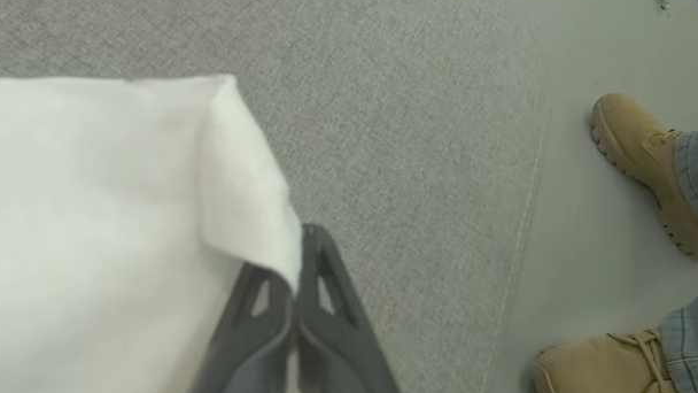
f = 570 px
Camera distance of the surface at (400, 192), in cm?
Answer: 21.9 cm.
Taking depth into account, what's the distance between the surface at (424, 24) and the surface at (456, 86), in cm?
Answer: 3.6 cm.
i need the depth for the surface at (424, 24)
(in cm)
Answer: 28.2 cm.
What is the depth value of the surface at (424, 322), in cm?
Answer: 19.7 cm.
